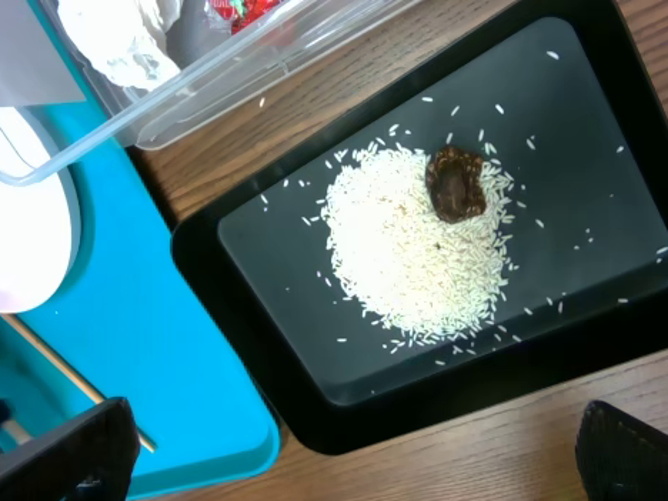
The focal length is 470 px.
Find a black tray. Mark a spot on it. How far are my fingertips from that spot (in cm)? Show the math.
Where the fingertips would meet: at (353, 425), depth ≈ 9.5 cm
Black tray: at (353, 394), depth ≈ 34.2 cm
Forward = object depth − fingertip depth = 34.2 − 9.5 = 24.7 cm
Right of the fingertips ≈ 0.0 cm
Down from the fingertips ≈ 6.8 cm
Distance = √(forward² + right² + down²) = √(24.7² + 0.0² + 6.8²) = 25.6 cm
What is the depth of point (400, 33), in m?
0.253
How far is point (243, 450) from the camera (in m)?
0.391
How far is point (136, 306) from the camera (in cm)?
36.3
